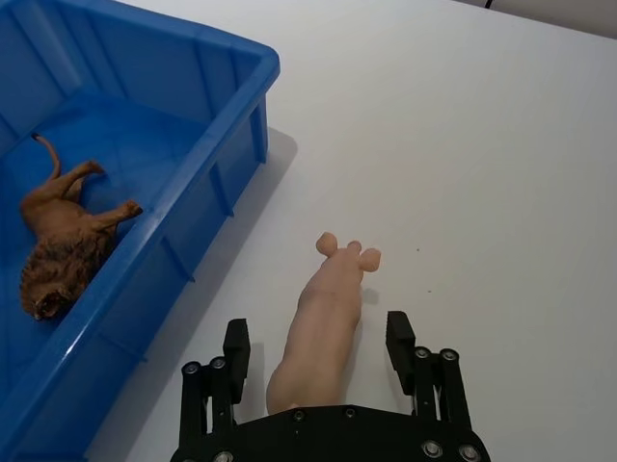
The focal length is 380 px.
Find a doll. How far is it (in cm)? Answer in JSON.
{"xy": [324, 321], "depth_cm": 15.4}
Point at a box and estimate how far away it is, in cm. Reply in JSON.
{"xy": [259, 63], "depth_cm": 21.0}
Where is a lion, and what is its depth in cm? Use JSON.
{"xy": [62, 254], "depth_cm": 18.6}
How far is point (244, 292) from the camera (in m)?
0.22
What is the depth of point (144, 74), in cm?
25.4
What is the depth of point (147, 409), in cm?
18.3
